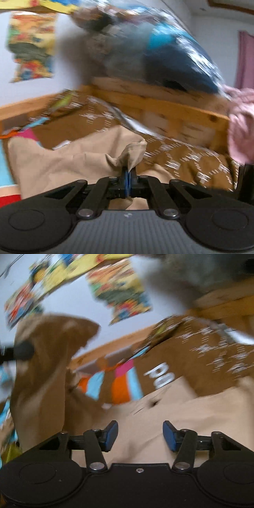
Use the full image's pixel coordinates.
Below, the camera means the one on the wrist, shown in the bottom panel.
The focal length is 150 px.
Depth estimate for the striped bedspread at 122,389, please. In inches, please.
19.6 inches.
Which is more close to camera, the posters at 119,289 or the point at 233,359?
The point at 233,359.
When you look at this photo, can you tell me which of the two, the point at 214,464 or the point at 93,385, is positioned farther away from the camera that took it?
The point at 93,385.
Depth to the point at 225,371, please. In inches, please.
10.6 inches.
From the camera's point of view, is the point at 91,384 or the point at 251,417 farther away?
The point at 91,384.
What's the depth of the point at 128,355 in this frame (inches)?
29.3 inches.
